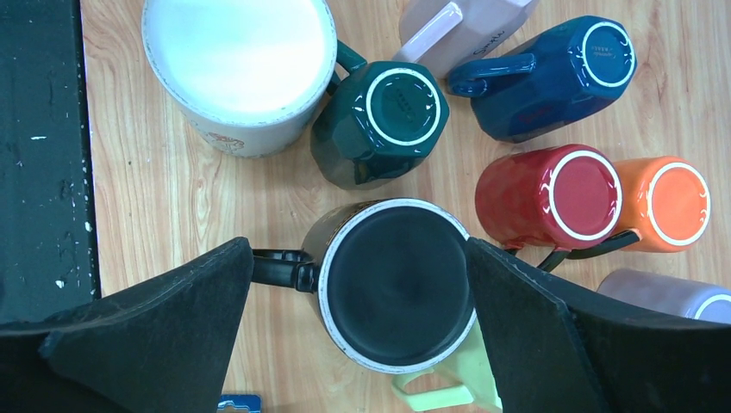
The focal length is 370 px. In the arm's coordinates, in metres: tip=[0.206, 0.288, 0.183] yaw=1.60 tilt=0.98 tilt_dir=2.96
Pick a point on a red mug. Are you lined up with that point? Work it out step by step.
Red mug: pixel (549, 189)
Going straight down, the gripper lands at: (317, 243)
Gap right in the picture ≈ 0.174 m
Gap up in the picture ≈ 0.037 m
Picture right, in the arm's axes = (cos(yaw), sin(yaw)) = (cos(1.60), sin(1.60)) = (-0.029, 1.000)
Picture up, in the arm's axes = (-sin(yaw), cos(yaw)) = (-1.000, -0.029)
Move = gap right · picture right + gap up · picture up = 0.174 · (-0.029, 1.000) + 0.037 · (-1.000, -0.029) = (-0.042, 0.173) m
New position = tip + move = (0.206, 0.288) + (-0.042, 0.173) = (0.164, 0.461) m
Length of the move = √((-0.042)² + 0.173²) = 0.178 m
Lined up (within 0.02 m)? 0.178 ≥ 0.02, so no
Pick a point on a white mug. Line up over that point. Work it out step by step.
White mug: pixel (240, 53)
Going straight down, the gripper lands at: (317, 243)
Gap right in the picture ≈ -0.044 m
Gap up in the picture ≈ 0.099 m
Picture right, in the arm's axes = (cos(yaw), sin(yaw)) = (cos(1.60), sin(1.60)) = (-0.029, 1.000)
Picture up, in the arm's axes = (-sin(yaw), cos(yaw)) = (-1.000, -0.029)
Move = gap right · picture right + gap up · picture up = -0.044 · (-0.029, 1.000) + 0.099 · (-1.000, -0.029) = (-0.098, -0.047) m
New position = tip + move = (0.206, 0.288) + (-0.098, -0.047) = (0.108, 0.241) m
Length of the move = √((-0.098)² + (-0.047)²) = 0.109 m
Already lined up (within 0.02 m)? 0.109 ≥ 0.02, so no
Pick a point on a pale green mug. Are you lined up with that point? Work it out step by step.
Pale green mug: pixel (465, 369)
Going straight down, the gripper lands at: (317, 243)
Gap right in the picture ≈ 0.104 m
Gap up in the picture ≈ -0.087 m
Picture right, in the arm's axes = (cos(yaw), sin(yaw)) = (cos(1.60), sin(1.60)) = (-0.029, 1.000)
Picture up, in the arm's axes = (-sin(yaw), cos(yaw)) = (-1.000, -0.029)
Move = gap right · picture right + gap up · picture up = 0.104 · (-0.029, 1.000) + (-0.087) · (-1.000, -0.029) = (0.084, 0.107) m
New position = tip + move = (0.206, 0.288) + (0.084, 0.107) = (0.290, 0.395) m
Length of the move = √(0.084² + 0.107²) = 0.136 m
Lined up (within 0.02 m)? 0.136 ≥ 0.02, so no
